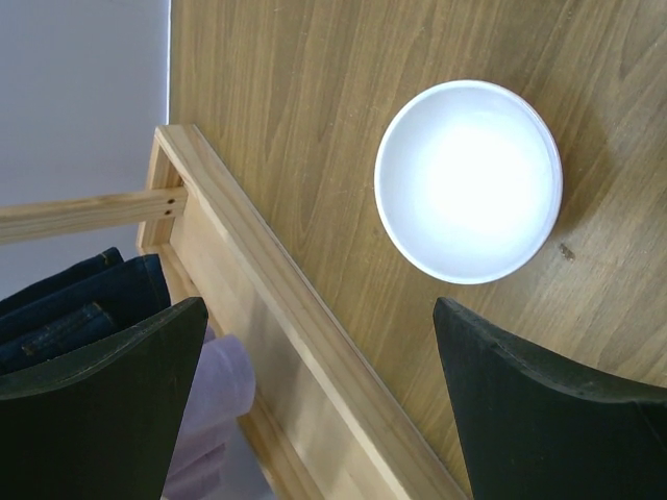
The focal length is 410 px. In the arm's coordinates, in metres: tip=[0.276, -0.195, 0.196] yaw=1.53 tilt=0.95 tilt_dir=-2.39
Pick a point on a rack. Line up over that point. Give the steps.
Rack: at (329, 434)
Going straight down, the gripper lands at: (503, 236)
Gap right in the image ≈ -0.188 m
Gap up in the image ≈ -0.273 m
Image right, in the arm's axes = (cos(yaw), sin(yaw)) = (cos(1.53), sin(1.53)) = (0.041, 0.999)
Image up, in the arm's axes = (-sin(yaw), cos(yaw)) = (-0.999, 0.041)
Move = gap right × image right + gap up × image up = -0.188 × (0.041, 0.999) + (-0.273) × (-0.999, 0.041) = (0.265, -0.199) m
Goal = tip + move = (0.276, -0.195) + (0.265, -0.199) = (0.541, -0.394) m
Distance to move = √(0.265² + (-0.199)²) = 0.331 m
Lined up to begin with (within 0.02 m)? 0.331 ≥ 0.02, so no
